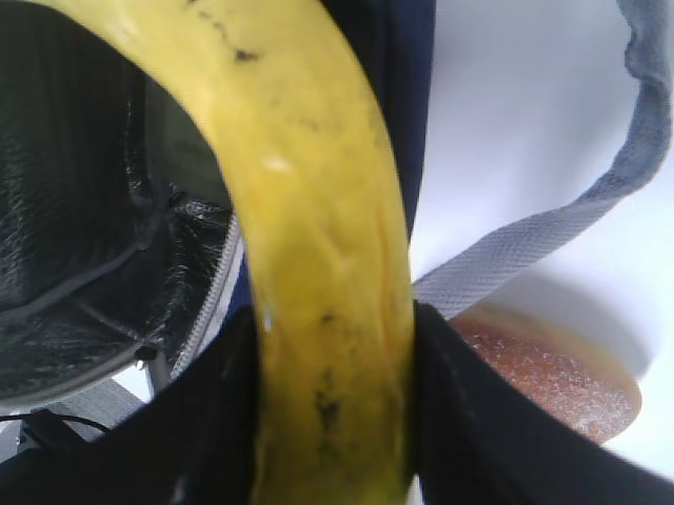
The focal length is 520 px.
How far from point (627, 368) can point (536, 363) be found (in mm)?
67

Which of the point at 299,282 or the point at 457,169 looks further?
the point at 457,169

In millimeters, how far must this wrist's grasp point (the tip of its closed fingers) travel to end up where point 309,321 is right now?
33

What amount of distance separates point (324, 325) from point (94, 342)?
0.17 meters

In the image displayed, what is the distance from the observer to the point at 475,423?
73 mm

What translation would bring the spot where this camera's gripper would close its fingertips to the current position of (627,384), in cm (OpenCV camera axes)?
(12.3, 3.9, 10.0)

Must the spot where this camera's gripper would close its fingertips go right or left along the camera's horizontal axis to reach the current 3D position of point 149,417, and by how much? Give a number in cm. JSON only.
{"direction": "left", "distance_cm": 2.6}

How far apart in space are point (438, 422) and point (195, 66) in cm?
7.4

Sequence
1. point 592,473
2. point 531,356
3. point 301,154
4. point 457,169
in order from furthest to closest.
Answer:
point 457,169
point 531,356
point 301,154
point 592,473

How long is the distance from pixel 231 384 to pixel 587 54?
0.713ft

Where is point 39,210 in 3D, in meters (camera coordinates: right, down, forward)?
(-0.128, -0.010, 0.222)

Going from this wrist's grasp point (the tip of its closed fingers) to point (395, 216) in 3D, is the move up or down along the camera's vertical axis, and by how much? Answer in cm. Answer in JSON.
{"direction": "up", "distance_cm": 2.9}

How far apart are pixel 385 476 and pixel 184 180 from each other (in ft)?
0.80

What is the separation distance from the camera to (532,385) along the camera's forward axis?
215 millimetres

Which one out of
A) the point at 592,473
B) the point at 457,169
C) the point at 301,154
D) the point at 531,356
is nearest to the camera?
the point at 592,473

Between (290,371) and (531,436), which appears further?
(290,371)

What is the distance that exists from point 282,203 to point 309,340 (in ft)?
0.08

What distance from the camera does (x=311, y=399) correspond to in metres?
0.09

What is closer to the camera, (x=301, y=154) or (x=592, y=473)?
(x=592, y=473)

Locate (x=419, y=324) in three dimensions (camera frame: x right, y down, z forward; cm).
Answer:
(1.6, 1.9, 10.6)

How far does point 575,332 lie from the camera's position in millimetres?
256

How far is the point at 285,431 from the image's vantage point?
0.09 m

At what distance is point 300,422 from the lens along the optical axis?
0.302ft

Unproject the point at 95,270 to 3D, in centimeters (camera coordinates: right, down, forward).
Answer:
(-11.8, 1.8, 25.2)

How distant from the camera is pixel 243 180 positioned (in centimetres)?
9.0

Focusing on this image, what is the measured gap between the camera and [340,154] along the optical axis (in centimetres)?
8.8

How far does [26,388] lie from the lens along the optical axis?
0.19m
